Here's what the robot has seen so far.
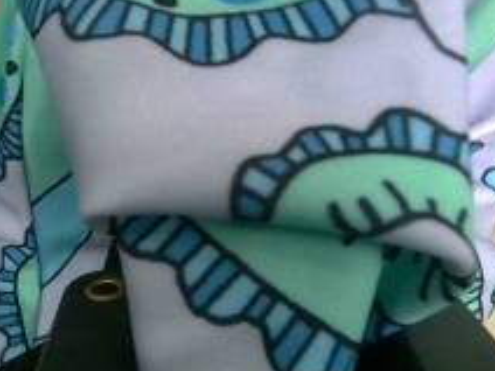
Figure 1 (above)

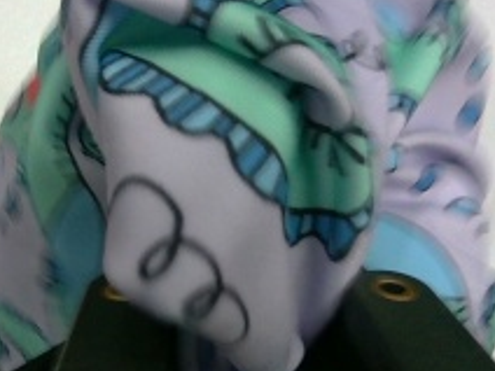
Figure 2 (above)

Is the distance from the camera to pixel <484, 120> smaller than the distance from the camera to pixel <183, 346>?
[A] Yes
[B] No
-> B
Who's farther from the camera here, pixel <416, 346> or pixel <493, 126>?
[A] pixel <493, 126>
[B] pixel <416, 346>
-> A
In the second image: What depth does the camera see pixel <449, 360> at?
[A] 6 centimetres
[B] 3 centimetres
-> A
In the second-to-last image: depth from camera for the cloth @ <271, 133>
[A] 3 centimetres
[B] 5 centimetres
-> B
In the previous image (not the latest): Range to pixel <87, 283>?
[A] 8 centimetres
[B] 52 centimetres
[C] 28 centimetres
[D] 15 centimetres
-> A
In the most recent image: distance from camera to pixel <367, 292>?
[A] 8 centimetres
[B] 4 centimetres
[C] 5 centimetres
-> A
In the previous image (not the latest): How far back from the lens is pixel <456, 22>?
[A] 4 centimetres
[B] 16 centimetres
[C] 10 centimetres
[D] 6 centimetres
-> D
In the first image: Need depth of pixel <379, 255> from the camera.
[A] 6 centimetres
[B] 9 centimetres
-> A
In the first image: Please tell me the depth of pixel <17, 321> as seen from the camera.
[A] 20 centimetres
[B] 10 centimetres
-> B
